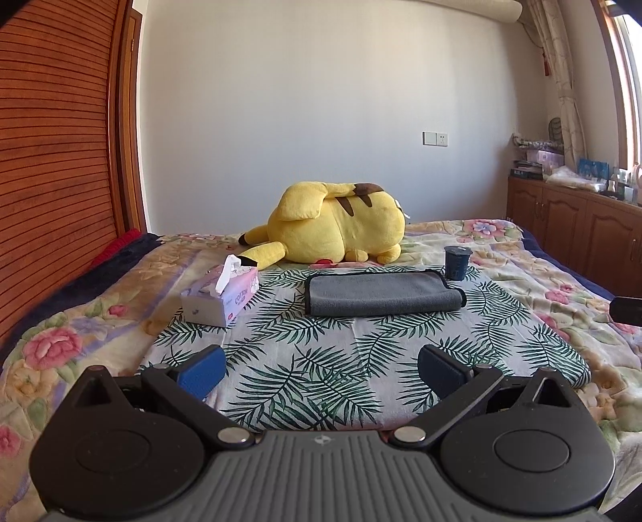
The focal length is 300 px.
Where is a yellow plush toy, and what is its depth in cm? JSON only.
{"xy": [333, 221], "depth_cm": 80.2}
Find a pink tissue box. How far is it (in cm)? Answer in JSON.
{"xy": [204, 308], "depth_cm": 47.2}
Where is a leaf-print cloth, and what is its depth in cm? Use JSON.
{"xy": [297, 370], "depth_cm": 37.7}
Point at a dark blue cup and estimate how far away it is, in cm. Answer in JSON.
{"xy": [458, 256], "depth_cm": 62.5}
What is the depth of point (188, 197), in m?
1.755
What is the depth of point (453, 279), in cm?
65.0
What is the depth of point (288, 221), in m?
0.769
